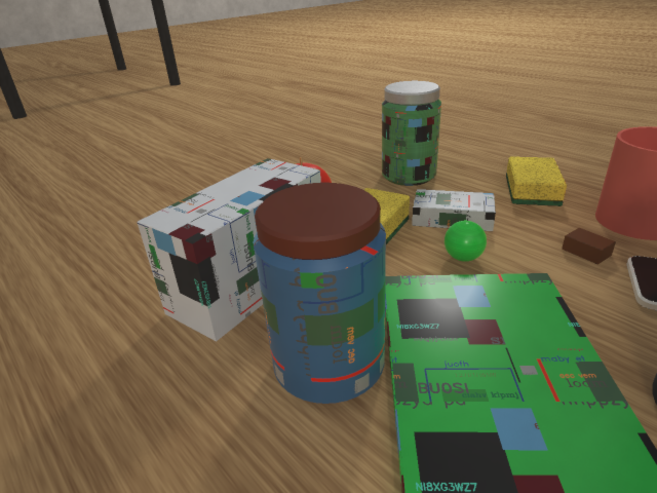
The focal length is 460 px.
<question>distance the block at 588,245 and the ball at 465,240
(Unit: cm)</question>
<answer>12.0</answer>
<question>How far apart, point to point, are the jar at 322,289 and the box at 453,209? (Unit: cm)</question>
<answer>28.4</answer>
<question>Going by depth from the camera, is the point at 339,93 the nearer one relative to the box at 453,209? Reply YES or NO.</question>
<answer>NO</answer>
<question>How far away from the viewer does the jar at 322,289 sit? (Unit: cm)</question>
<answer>26.3</answer>
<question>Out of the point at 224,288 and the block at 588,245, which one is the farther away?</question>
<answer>block at 588,245</answer>
